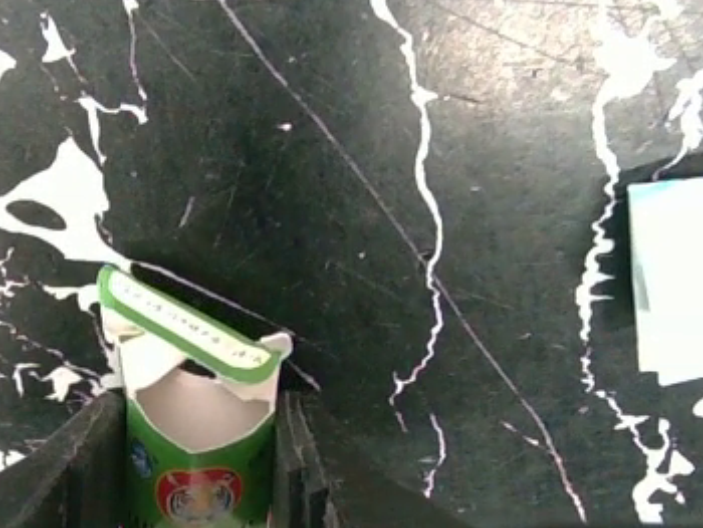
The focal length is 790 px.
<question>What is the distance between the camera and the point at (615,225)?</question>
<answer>The point at (615,225) sits about 5.2 inches away.</answer>
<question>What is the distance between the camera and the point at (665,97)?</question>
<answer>The point at (665,97) sits about 4.9 inches away.</answer>
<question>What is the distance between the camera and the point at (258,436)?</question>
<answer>The point at (258,436) sits about 5.2 inches away.</answer>
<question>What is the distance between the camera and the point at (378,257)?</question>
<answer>The point at (378,257) sits about 5.3 inches away.</answer>
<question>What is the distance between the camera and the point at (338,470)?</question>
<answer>The point at (338,470) sits about 3.9 inches away.</answer>
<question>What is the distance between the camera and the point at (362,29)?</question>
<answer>The point at (362,29) sits about 4.6 inches away.</answer>
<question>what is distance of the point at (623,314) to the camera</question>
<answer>Around 5.6 inches.</answer>
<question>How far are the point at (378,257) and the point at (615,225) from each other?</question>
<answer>I'd say 1.5 inches.</answer>
